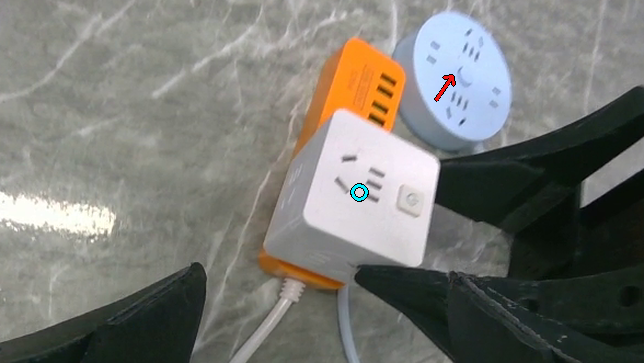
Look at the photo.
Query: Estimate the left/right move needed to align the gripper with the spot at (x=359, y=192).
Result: right 0.5 in
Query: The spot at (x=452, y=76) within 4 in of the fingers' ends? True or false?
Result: false
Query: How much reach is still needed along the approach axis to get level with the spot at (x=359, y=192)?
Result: 1.9 in
